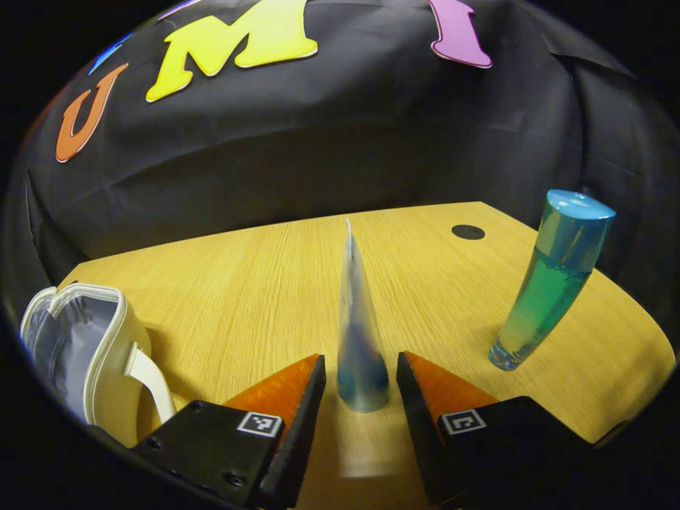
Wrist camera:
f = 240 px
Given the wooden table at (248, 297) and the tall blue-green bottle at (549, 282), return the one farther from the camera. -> The wooden table is further away.
